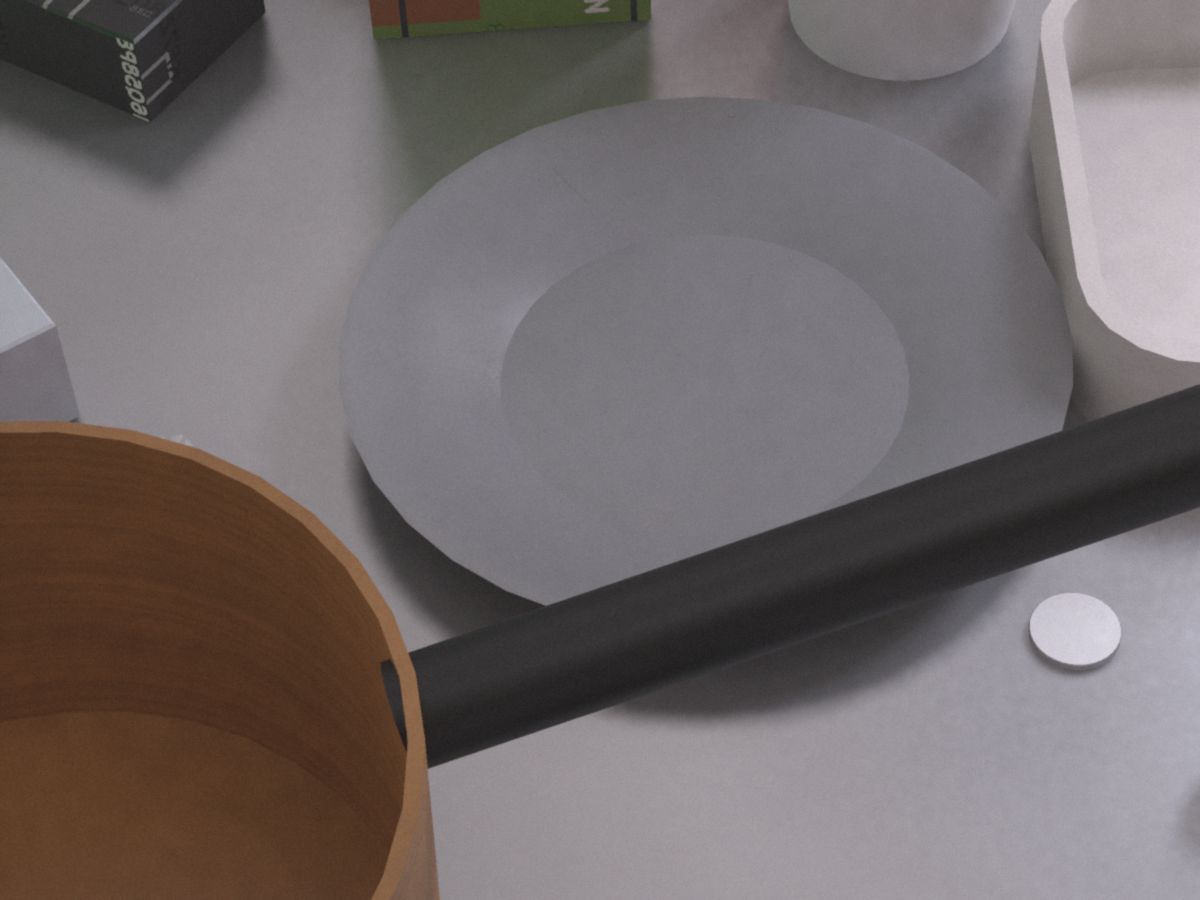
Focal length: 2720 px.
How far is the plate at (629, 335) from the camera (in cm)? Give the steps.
Physical size: about 17.5 cm
Endpoints: (349, 431), (1005, 209)
Apparent size = sqrt((1005 - 349)^2 + (431 - 209)^2) = 693 px
Depth = focal length * physical size / apparent size = 2720 * 17.5 / 693 = 68.7 cm
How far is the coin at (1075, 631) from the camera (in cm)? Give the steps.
Physical size: about 2.1 cm
Endpoints: (1028, 631), (1121, 631)
Apparent size = 1121 - 1028 = 93 px
Depth = focal length * physical size / apparent size = 2720 * 2.1 / 93 = 61.4 cm
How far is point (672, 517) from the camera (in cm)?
63.7
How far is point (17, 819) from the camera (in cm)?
58.8
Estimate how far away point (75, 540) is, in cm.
56.3
